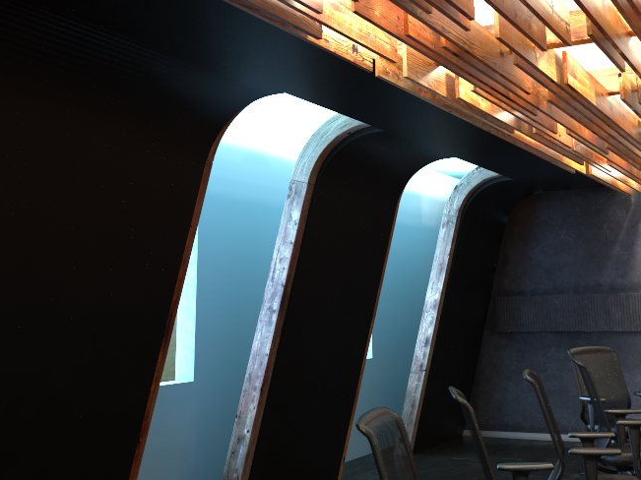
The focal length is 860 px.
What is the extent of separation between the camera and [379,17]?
154 inches

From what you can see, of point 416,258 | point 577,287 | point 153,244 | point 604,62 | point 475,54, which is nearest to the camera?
point 475,54

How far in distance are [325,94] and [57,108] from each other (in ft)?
5.80

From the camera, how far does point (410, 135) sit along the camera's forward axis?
7159 mm

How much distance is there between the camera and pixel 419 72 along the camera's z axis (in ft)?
16.3

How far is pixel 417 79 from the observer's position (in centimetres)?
494

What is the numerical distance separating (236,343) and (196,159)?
2793 millimetres

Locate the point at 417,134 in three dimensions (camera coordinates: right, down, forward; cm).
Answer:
(81, -87, 712)

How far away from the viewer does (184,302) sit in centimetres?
784

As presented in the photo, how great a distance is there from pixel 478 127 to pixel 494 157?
153 cm

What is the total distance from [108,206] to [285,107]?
339cm

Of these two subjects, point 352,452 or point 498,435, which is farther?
point 498,435

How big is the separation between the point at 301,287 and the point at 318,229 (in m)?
0.50

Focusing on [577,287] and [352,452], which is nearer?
[352,452]

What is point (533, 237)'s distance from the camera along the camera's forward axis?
36.8ft

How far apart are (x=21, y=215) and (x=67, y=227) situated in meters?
0.34

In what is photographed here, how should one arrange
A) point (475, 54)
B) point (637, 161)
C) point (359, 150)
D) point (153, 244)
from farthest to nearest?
1. point (637, 161)
2. point (359, 150)
3. point (153, 244)
4. point (475, 54)

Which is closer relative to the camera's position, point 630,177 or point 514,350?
point 630,177

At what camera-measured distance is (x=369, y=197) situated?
8.07 meters

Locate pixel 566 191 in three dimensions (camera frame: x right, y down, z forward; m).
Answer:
(3.18, -0.61, 11.02)

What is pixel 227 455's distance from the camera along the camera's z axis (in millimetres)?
7402

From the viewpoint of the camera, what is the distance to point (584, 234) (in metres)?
10.9

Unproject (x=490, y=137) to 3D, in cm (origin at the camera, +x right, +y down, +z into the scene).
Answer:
(145, -87, 727)
